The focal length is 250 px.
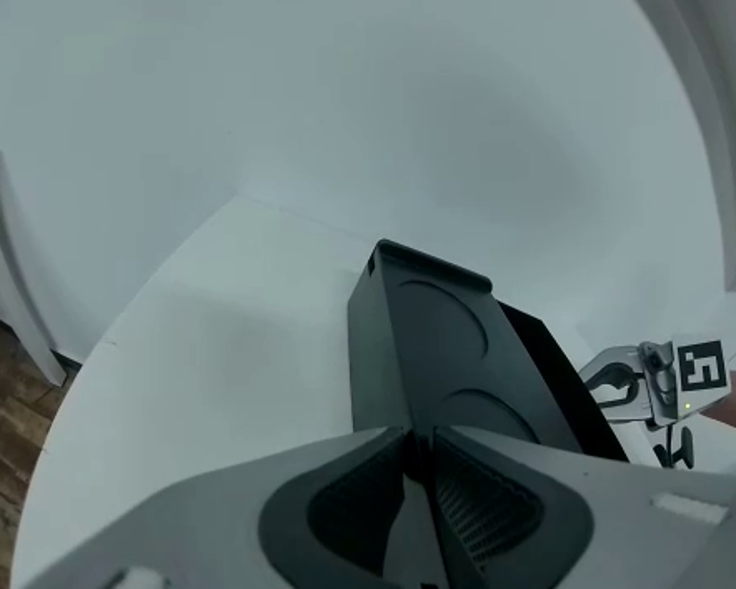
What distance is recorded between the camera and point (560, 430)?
5.16 inches

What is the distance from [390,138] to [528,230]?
0.255 m

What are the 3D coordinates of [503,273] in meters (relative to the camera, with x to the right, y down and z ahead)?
(0.237, -0.039, 0.401)

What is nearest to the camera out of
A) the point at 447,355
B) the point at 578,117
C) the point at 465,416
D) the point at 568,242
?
the point at 465,416

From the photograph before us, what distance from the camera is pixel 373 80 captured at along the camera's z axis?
23.8 cm

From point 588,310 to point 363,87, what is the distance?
2.098ft

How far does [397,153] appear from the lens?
0.290 m

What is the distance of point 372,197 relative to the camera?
0.326 meters

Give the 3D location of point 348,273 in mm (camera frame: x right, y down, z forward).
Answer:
(-22, -24, 291)

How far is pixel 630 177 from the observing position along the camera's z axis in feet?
0.878

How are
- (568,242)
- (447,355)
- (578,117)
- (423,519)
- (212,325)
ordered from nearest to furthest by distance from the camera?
(423,519) → (447,355) → (212,325) → (578,117) → (568,242)

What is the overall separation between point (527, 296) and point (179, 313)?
0.527 metres

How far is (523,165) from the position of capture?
286mm

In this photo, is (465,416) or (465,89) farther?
(465,89)

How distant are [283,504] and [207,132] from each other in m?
0.378

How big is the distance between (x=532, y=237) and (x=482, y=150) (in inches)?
6.73

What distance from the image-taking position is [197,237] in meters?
0.240

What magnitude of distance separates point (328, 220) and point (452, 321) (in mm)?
242

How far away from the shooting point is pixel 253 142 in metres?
0.279

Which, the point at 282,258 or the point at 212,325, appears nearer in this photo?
the point at 212,325

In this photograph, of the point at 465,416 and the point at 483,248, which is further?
the point at 483,248

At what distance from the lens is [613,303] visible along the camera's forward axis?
0.454 metres

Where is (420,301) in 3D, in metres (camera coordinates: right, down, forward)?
(0.038, 0.005, 0.178)
